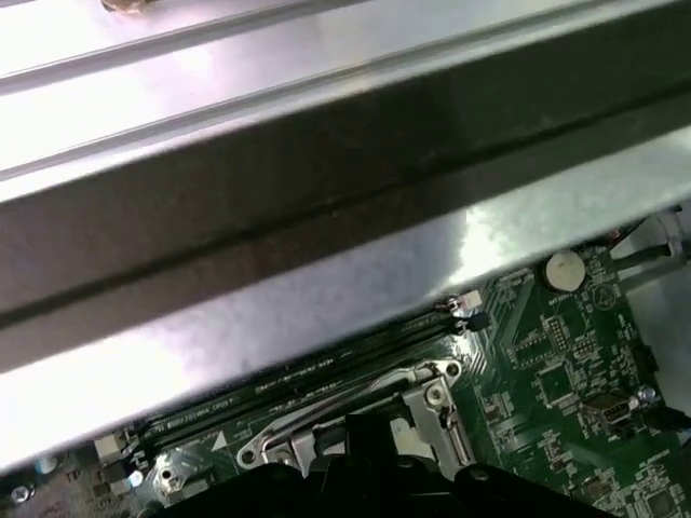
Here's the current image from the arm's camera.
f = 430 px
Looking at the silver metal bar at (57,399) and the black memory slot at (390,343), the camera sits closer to the silver metal bar.
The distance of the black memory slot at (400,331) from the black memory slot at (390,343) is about 0.3 inches.
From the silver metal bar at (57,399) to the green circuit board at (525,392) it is 7.9 inches.
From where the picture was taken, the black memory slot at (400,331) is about 7.3 inches away.
